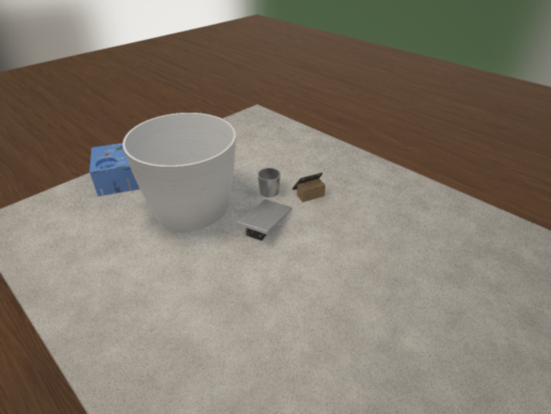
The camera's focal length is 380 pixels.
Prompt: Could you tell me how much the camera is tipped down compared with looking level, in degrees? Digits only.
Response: 39

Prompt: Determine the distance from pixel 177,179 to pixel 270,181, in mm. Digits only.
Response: 277

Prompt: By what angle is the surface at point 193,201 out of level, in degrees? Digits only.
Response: 81

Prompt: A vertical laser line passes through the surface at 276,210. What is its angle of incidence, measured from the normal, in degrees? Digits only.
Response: 14

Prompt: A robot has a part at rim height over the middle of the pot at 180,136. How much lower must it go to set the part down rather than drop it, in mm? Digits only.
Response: 201

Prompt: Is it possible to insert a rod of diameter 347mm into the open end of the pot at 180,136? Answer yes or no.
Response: No

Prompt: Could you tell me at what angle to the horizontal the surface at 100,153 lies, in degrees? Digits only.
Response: 1

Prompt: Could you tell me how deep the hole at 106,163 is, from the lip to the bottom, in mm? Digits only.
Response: 11

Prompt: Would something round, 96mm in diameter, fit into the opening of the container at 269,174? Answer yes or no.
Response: No

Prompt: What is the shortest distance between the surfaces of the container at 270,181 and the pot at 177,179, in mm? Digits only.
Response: 74

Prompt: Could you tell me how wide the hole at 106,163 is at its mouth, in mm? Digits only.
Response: 55

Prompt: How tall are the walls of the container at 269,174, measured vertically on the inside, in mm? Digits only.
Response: 51

